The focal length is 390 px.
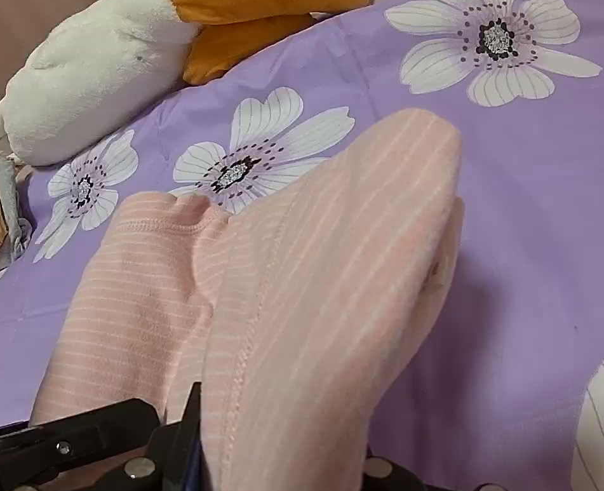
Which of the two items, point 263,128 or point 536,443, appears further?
point 263,128

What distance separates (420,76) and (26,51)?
141.1 cm

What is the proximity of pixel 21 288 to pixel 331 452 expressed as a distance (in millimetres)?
521

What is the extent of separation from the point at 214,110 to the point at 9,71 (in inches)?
51.22

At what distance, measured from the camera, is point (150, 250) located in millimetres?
166

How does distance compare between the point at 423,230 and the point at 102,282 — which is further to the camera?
the point at 102,282

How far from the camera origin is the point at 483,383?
0.473ft

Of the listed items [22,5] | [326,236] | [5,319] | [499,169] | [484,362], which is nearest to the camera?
[326,236]

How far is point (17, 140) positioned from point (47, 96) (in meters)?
0.123

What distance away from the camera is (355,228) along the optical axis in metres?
0.096

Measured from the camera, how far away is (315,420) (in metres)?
0.073

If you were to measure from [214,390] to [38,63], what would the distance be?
0.579m

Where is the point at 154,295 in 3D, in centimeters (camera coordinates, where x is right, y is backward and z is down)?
(-6.2, -15.6, 2.0)

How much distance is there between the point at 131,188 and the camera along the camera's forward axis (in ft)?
1.521

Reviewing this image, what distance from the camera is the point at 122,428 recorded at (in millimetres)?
112

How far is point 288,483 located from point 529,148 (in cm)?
26.2

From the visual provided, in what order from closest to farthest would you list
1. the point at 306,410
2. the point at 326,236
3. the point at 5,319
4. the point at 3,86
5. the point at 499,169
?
the point at 306,410
the point at 326,236
the point at 499,169
the point at 5,319
the point at 3,86

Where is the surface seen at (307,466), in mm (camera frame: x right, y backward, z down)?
(2, -69, 43)

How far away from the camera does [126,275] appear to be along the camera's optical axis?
158 millimetres

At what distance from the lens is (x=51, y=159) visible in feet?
1.797

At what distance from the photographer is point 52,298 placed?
36.0 centimetres

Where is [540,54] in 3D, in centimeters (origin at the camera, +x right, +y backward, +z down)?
(26.0, -32.8, -21.3)

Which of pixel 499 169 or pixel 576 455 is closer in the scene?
pixel 576 455
